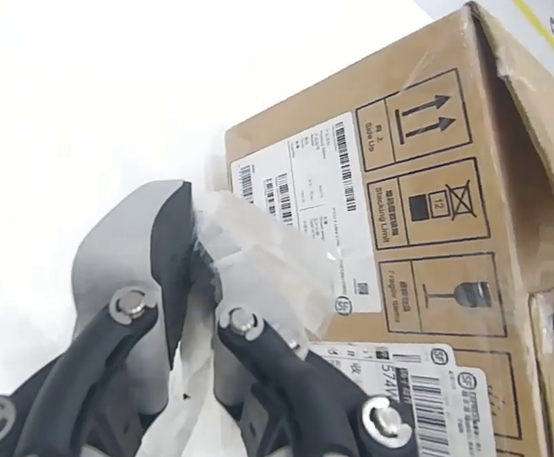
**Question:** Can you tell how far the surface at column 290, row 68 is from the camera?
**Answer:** Somewhere near 15.5 in.

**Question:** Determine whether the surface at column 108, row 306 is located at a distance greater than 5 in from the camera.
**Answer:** no

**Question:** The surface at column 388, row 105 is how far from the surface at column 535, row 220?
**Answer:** Close to 3.1 in.

